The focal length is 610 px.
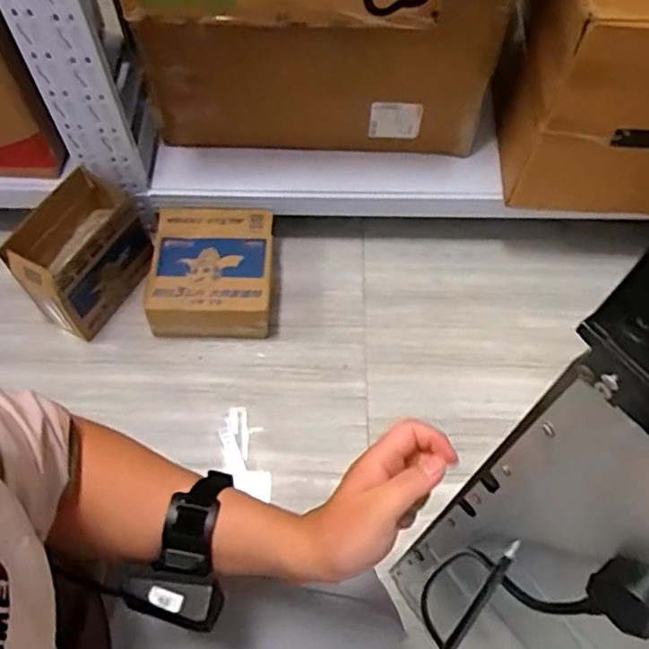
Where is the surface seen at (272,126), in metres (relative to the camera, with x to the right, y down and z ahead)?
(-0.093, -0.350, 1.088)

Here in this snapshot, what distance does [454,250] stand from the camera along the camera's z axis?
1.196m

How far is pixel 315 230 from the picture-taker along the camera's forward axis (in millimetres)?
1189

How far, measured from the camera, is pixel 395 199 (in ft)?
3.556

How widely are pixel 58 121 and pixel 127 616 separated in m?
0.753

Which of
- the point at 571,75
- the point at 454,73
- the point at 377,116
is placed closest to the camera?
the point at 571,75

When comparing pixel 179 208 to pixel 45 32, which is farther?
pixel 179 208

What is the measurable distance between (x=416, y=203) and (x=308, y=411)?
413 mm

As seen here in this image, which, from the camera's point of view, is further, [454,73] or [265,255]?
[265,255]

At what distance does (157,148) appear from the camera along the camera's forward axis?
1.129 metres

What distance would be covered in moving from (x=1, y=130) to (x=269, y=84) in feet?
1.486

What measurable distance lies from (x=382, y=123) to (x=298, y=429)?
53.5 centimetres

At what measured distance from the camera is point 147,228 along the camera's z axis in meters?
1.138

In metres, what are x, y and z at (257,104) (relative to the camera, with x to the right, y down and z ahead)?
(-0.114, -0.374, 1.045)

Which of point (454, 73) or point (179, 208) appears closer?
point (454, 73)

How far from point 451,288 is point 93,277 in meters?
0.639

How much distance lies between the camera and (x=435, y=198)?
107.6 cm

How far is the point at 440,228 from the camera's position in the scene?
1.200 metres

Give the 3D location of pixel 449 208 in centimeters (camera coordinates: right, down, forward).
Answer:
(22.2, -20.6, 109.0)

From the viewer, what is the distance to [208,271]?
1052 mm

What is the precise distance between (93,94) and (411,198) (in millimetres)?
534

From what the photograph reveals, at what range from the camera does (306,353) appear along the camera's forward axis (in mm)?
1085

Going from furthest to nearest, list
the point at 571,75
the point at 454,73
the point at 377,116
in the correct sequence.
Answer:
the point at 377,116
the point at 454,73
the point at 571,75
